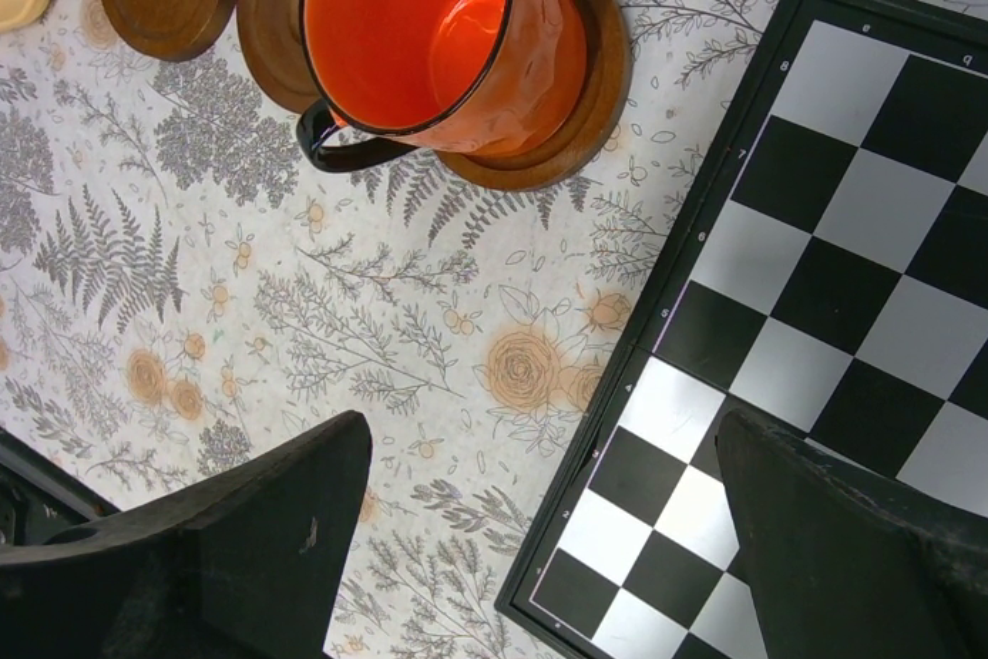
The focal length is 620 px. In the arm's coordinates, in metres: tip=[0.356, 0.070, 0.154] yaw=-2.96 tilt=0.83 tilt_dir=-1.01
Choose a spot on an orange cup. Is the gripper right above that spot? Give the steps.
Orange cup: pixel (446, 74)
Going straight down, the gripper lands at: (659, 356)
Offset right in the picture ~ -0.103 m
Offset up in the picture ~ 0.131 m
Picture right, in the arm's axes = (cos(yaw), sin(yaw)) = (cos(-2.96), sin(-2.96)) = (-0.984, -0.181)
Picture up, in the arm's axes = (-sin(yaw), cos(yaw)) = (0.181, -0.984)
Move = offset right * picture right + offset up * picture up = -0.103 * (-0.984, -0.181) + 0.131 * (0.181, -0.984) = (0.125, -0.110) m
New position = tip + move = (0.356, 0.070) + (0.125, -0.110) = (0.481, -0.040) m
Distance to move = sqrt(0.125**2 + (-0.110)**2) = 0.167 m
Lined up (within 0.02 m)? 0.167 >= 0.02, so no
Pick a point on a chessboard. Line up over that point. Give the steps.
Chessboard: pixel (894, 292)
Going straight down, the gripper lands at: (659, 356)
Offset right in the picture ~ 0.090 m
Offset up in the picture ~ 0.028 m
Picture right, in the arm's axes = (cos(yaw), sin(yaw)) = (cos(-2.96), sin(-2.96)) = (-0.984, -0.181)
Picture up, in the arm's axes = (-sin(yaw), cos(yaw)) = (0.181, -0.984)
Move = offset right * picture right + offset up * picture up = 0.090 * (-0.984, -0.181) + 0.028 * (0.181, -0.984) = (-0.083, -0.044) m
New position = tip + move = (0.356, 0.070) + (-0.083, -0.044) = (0.273, 0.026) m
Distance to move = sqrt((-0.083)**2 + (-0.044)**2) = 0.094 m
Lined up before the move (within 0.02 m)? 0.094 >= 0.02, so no
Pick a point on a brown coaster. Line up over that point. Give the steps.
Brown coaster: pixel (526, 171)
Going straight down, the gripper lands at: (659, 356)
Offset right in the picture ~ -0.066 m
Offset up in the picture ~ 0.084 m
Picture right, in the arm's axes = (cos(yaw), sin(yaw)) = (cos(-2.96), sin(-2.96)) = (-0.984, -0.181)
Picture up, in the arm's axes = (-sin(yaw), cos(yaw)) = (0.181, -0.984)
Move = offset right * picture right + offset up * picture up = -0.066 * (-0.984, -0.181) + 0.084 * (0.181, -0.984) = (0.080, -0.071) m
New position = tip + move = (0.356, 0.070) + (0.080, -0.071) = (0.436, -0.001) m
Distance to move = sqrt(0.080**2 + (-0.071)**2) = 0.107 m
Lined up before the move (within 0.02 m)? 0.107 >= 0.02, so no
